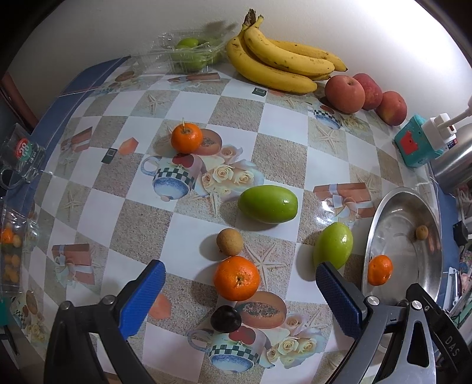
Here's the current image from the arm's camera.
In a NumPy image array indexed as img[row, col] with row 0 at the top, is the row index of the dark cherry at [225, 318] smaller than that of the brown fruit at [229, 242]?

no

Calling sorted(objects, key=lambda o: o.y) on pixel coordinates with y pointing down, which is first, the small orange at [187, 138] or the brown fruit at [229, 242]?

the small orange

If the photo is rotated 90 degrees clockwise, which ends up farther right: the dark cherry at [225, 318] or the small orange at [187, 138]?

the small orange

